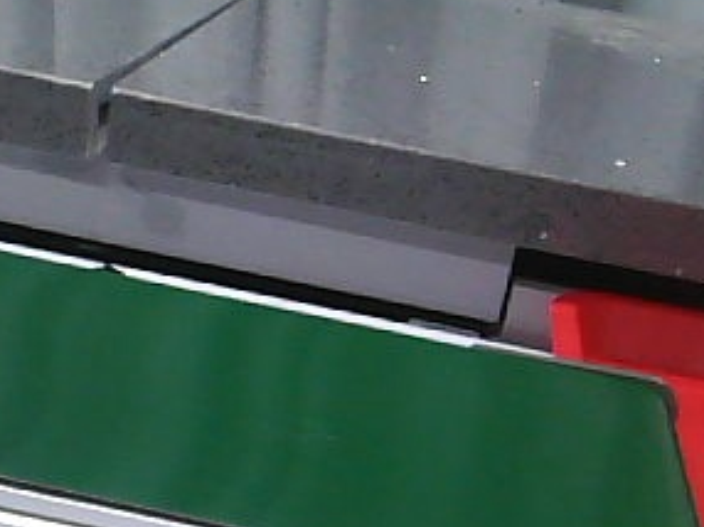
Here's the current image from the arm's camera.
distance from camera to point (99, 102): 62.3 centimeters
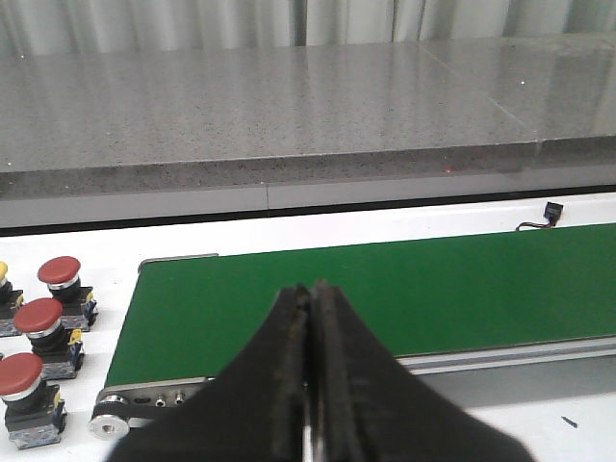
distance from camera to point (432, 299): 41.9 centimeters
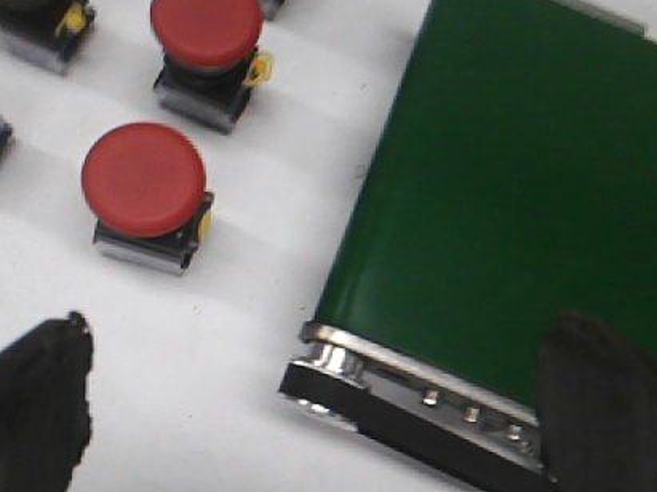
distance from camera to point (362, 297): 25.1 centimeters
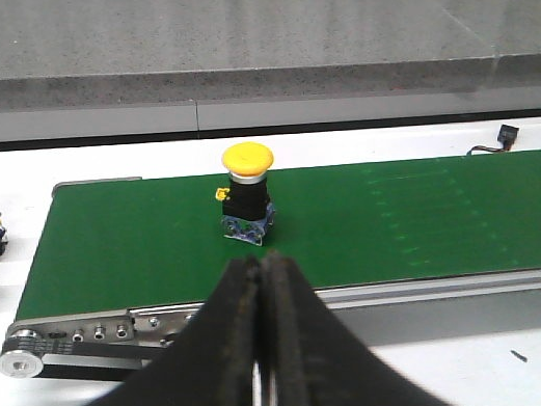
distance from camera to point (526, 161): 49.1 centimeters
